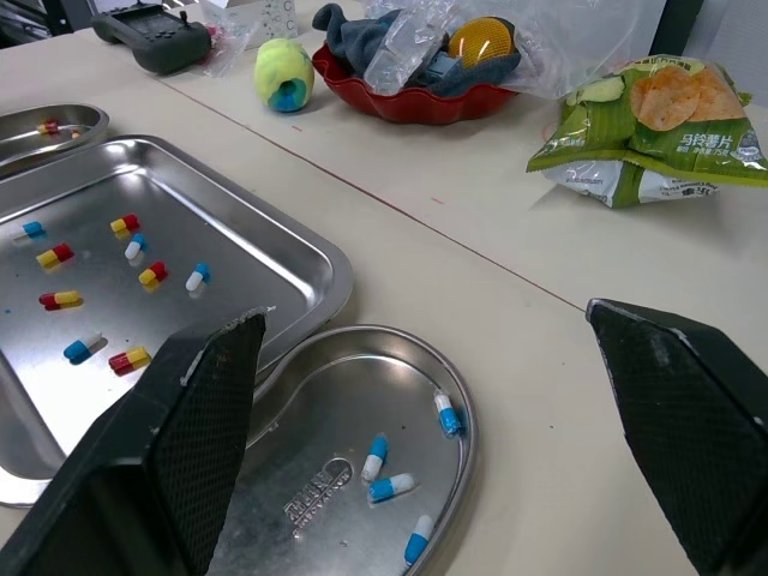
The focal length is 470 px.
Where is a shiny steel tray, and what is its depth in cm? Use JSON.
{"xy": [265, 258], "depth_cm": 32.4}
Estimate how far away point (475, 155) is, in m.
0.417
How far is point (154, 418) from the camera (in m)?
0.061
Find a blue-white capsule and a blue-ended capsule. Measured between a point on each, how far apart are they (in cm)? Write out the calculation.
Blue-white capsule: pixel (377, 456), depth ~ 21.8 cm
Blue-ended capsule: pixel (451, 426), depth ~ 22.1 cm
Difference in the image plane ~ 3.8 cm
Depth difference = 22.1 - 21.8 = 0.3 cm
Distance = sqrt(difference in the image plane**2 + depth difference**2) = sqrt(3.8**2 + 0.3**2) = 3.8 cm
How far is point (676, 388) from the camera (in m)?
0.072
